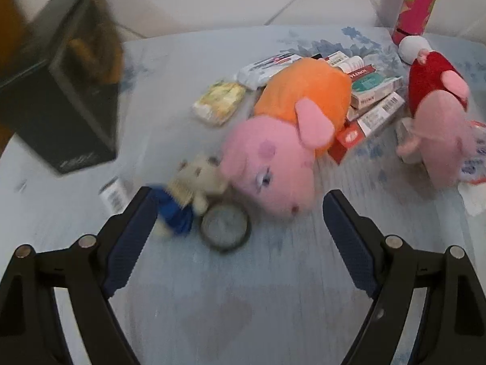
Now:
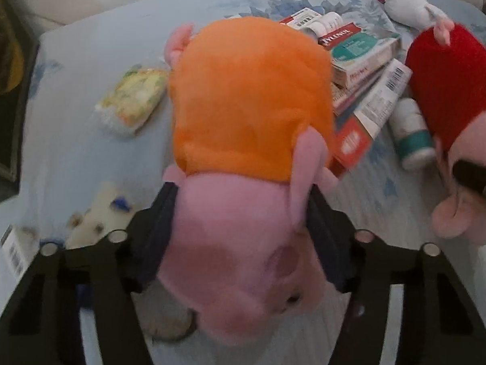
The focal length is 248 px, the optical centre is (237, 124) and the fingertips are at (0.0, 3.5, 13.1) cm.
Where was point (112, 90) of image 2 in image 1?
[204, 94]
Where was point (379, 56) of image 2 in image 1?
[383, 89]
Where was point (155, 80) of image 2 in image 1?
[237, 91]
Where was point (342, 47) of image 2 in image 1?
[359, 82]
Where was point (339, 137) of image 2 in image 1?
[345, 132]
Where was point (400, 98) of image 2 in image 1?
[394, 118]
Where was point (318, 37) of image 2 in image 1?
[344, 73]
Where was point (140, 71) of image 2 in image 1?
[223, 84]
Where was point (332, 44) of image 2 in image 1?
[353, 79]
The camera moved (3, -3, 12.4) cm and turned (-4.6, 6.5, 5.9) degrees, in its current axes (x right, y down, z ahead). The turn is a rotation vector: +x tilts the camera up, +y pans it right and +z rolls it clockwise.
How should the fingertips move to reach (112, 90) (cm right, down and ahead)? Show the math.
Same point in image 1: (204, 94)
Lens distortion: too large to triangulate
Depth: about 21.7 cm
Right of the camera: about -12.1 cm
Down from the camera: about -3.3 cm
From the fingertips = (right, down, depth) - fingertips = (-12.1, -3.3, 21.7) - (0.0, 3.5, 13.1) = (-12.1, -6.8, 8.6) cm
Is that point where the fingertips would close? no
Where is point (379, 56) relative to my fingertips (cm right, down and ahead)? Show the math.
Same point in image 1: (383, 89)
Lens distortion: too large to triangulate
Depth: about 20.4 cm
Right of the camera: about 13.7 cm
Down from the camera: about -6.6 cm
From the fingertips = (right, down, depth) - fingertips = (13.7, -6.6, 20.4) - (0.0, 3.5, 13.1) = (13.7, -10.1, 7.3) cm
Is that point where the fingertips would close? no
